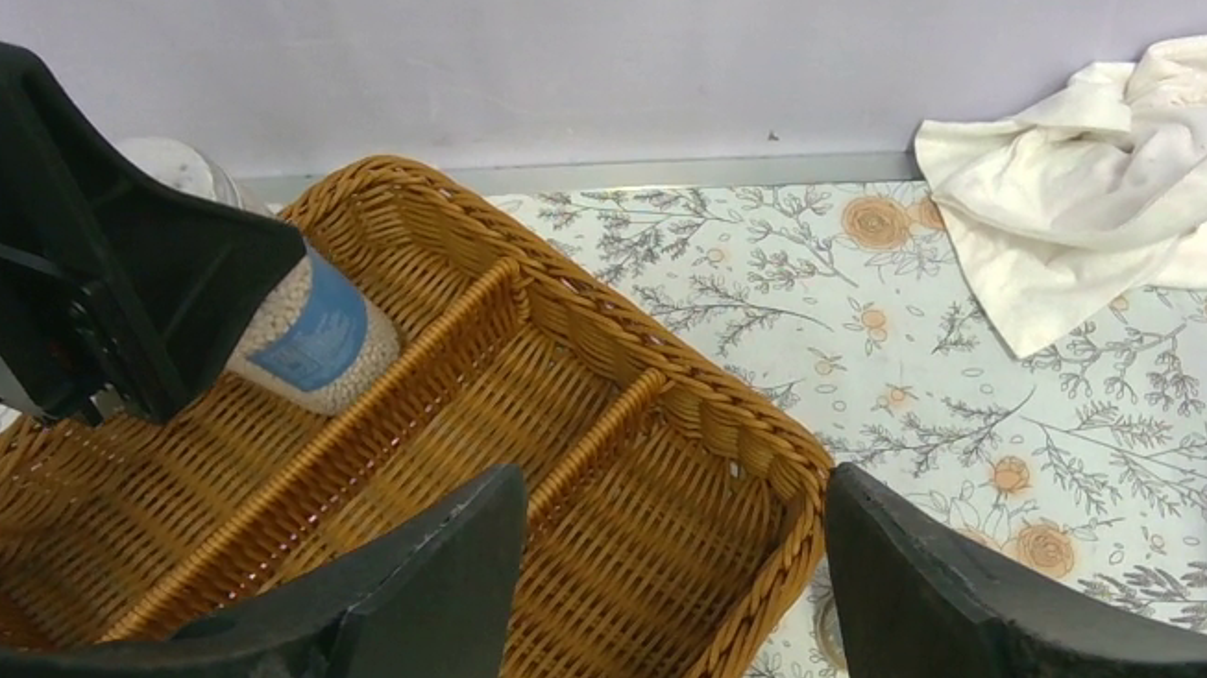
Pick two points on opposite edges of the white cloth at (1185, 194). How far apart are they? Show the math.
True span ≈ 13.7 cm
Edges: (1164, 43), (1198, 286)
Apparent span = √((1198 − 1164)² + (286 − 43)²) = 245 px
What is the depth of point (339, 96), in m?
0.439
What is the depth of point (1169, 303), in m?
0.445
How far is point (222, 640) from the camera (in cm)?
6.9
